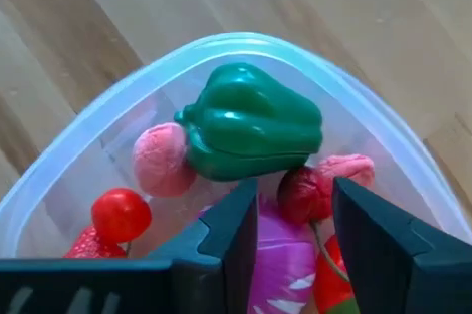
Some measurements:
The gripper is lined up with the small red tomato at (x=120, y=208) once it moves 7.3 cm left and 2.3 cm down.
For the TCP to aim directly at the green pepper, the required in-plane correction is 1.5 cm left and 1.8 cm up.
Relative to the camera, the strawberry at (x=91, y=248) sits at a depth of 14.1 cm.
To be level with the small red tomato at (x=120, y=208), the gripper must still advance 2.4 cm.
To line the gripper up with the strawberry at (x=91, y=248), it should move 8.6 cm left and 4.0 cm down.
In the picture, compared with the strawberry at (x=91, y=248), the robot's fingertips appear higher.
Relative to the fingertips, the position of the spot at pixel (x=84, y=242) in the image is lower.
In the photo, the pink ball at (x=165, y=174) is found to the left of the gripper.
